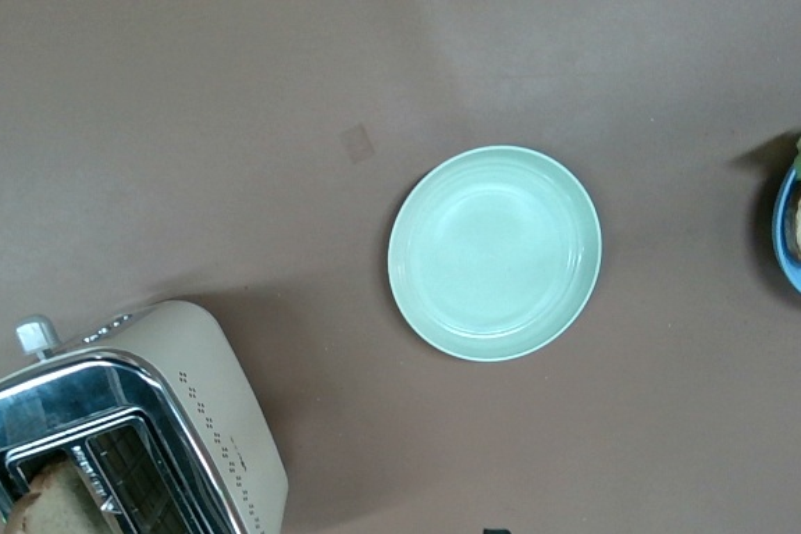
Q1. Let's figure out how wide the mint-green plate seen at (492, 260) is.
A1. 20.0 centimeters

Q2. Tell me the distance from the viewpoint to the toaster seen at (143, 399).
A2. 35.4 centimeters

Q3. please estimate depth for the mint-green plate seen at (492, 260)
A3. 51.5 centimeters

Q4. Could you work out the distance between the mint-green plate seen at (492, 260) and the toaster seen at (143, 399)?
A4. 33.4 centimeters

